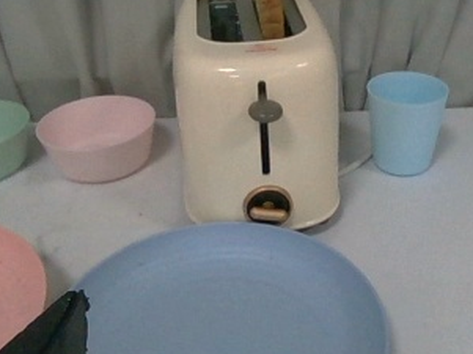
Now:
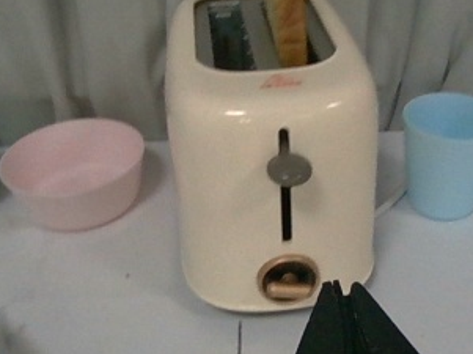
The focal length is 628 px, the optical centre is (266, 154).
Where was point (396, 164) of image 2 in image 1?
[364, 135]
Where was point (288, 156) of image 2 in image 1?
[265, 102]
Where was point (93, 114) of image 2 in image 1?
[112, 92]
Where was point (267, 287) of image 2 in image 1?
[251, 211]
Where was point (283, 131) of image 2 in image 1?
[261, 83]
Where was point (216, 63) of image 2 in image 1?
[212, 38]
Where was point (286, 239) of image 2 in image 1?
[266, 172]
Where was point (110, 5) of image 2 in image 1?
out of view
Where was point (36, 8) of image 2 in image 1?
[69, 1]
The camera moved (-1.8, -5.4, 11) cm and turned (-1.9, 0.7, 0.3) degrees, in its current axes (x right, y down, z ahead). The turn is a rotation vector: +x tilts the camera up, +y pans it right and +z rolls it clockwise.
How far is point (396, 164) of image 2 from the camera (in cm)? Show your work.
In image 1: (364, 135)
Lens distortion: small
Corrected for the turn = (364, 135) rotated by (1.9, -0.7, -0.3) degrees = (356, 114)
Shift in y = 114 - 164 = -50 px
Pixels from centre = 114 - 154 = -40 px
Depth = (focal length · move down - pixels from centre · move ahead) / shift = (628 · (-5.4) - (-40) · 11) / (-50) = (-3391.2 - (-440)) / (-50) = -2951.2 / (-50) = 59.0 cm
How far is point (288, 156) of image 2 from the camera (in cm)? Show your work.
In image 1: (265, 102)
Lens distortion: small
Corrected for the turn = (265, 102) rotated by (1.9, -0.7, -0.3) degrees = (257, 81)
Shift in y = 81 - 156 = -75 px
Pixels from centre = 81 - 154 = -73 px
Depth = (focal length · move down - pixels from centre · move ahead) / shift = (628 · (-5.4) - (-73) · 11) / (-75) = (-3391.2 - (-803)) / (-75) = -2588.2 / (-75) = 34.5 cm
